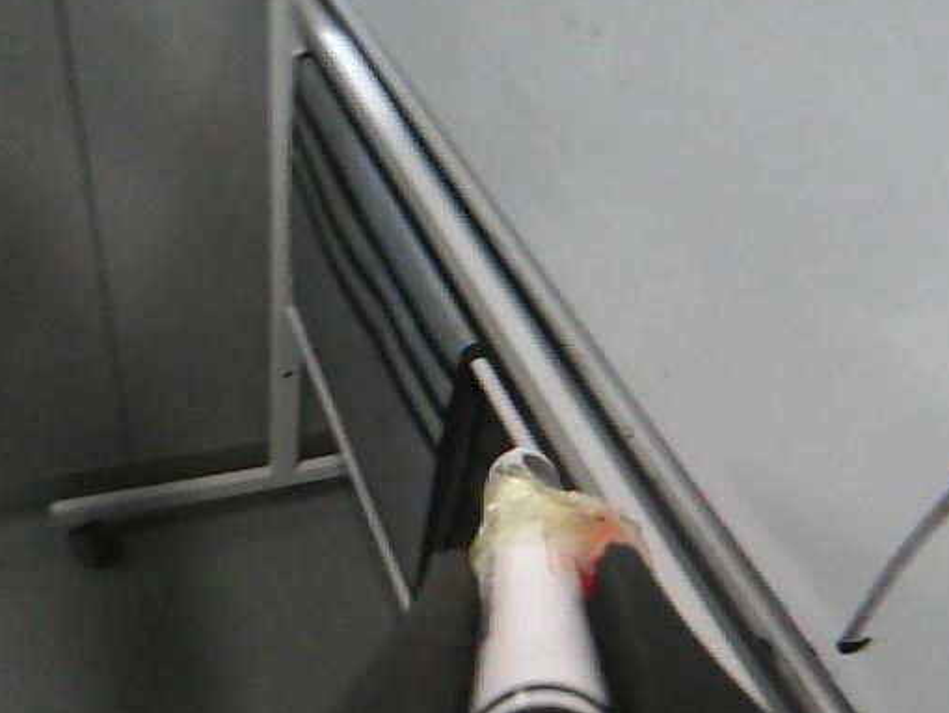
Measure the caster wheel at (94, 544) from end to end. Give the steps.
Physical span ≈ 5.9 cm
Edge pixels: (85, 526), (106, 568)
Apparent span = √((106 - 85)² + (568 - 526)²) = 47 px
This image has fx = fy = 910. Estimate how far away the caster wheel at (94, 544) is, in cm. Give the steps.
Depth = focal length · physical span / apparent span = 910 · 5.9 / 47 = 114.2 cm
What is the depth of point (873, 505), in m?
0.278
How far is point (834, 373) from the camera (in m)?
0.284
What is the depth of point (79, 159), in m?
0.854
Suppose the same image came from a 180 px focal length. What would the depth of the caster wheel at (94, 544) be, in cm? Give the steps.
Depth = focal length · physical span / apparent span = 180 · 5.9 / 47 = 22.6 cm
